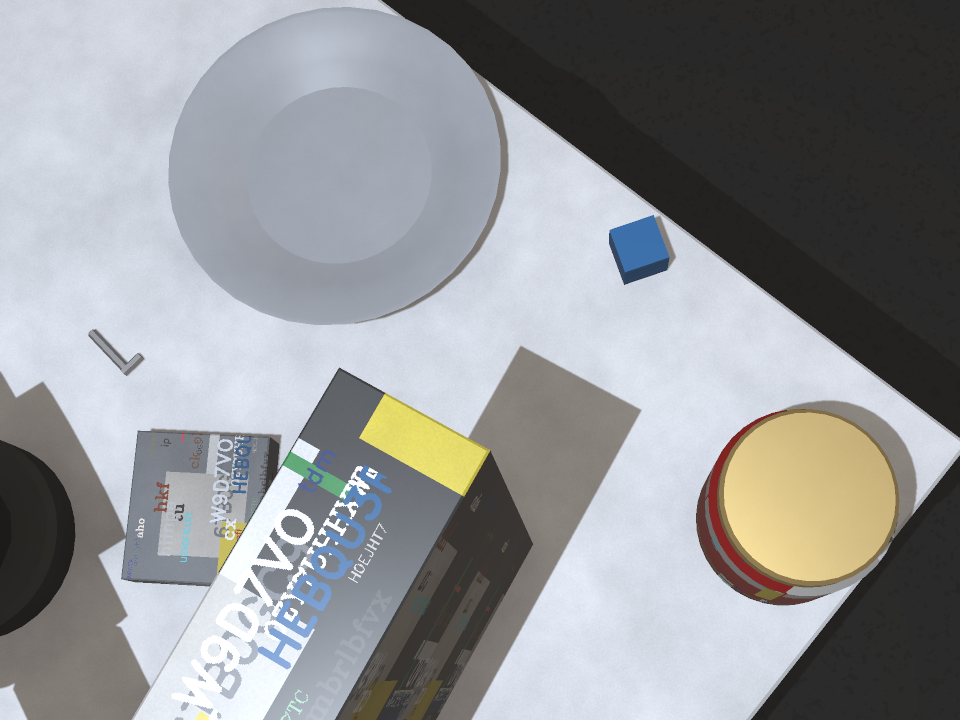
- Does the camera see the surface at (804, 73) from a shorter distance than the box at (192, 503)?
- No
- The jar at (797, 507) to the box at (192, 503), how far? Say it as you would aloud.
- Thirty-one centimetres
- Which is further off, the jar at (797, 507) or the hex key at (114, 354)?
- The hex key
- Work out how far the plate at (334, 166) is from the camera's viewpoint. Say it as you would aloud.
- Eighty-one centimetres
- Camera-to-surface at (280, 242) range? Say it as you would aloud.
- Eighty centimetres
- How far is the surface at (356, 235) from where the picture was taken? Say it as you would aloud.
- Eighty centimetres
